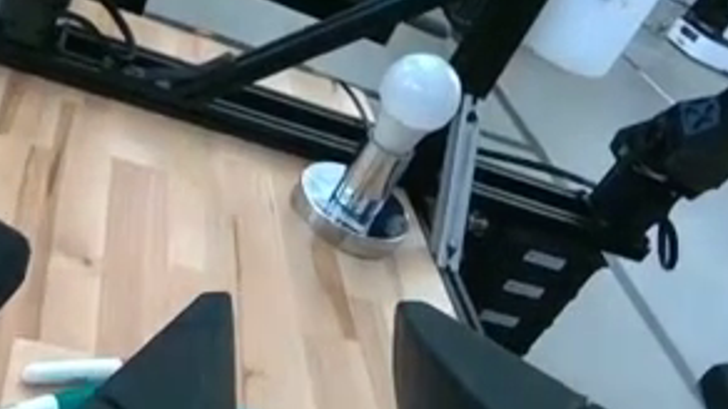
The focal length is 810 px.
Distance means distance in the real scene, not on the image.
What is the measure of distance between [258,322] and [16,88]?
266 millimetres

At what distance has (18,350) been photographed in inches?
15.81

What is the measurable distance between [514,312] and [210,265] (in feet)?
1.387

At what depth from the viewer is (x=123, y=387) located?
7.5cm

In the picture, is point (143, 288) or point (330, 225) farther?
point (330, 225)

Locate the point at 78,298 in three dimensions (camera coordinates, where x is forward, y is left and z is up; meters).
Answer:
(0.452, 0.166, -0.055)

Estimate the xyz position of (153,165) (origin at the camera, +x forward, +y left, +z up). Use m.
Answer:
(0.595, 0.160, 0.029)

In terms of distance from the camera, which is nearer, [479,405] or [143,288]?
[479,405]

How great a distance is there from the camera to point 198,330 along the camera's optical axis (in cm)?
9.2

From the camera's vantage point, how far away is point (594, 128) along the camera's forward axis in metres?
3.817

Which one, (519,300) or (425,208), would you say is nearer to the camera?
(425,208)

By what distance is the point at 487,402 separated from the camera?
79 millimetres

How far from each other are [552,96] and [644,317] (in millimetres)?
1459

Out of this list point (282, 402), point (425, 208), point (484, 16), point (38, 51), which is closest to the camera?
point (282, 402)

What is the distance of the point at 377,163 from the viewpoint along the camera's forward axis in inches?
24.71

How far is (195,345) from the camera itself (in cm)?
8.7

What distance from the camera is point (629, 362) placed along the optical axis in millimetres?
2473

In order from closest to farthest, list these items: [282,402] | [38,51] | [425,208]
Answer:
1. [282,402]
2. [38,51]
3. [425,208]

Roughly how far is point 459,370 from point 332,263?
52.2cm

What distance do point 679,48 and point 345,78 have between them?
16.883 ft

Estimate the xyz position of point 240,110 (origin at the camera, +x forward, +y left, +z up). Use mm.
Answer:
(684, 107, 80)

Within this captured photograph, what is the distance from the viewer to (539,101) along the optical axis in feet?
12.399

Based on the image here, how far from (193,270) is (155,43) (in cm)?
29.7
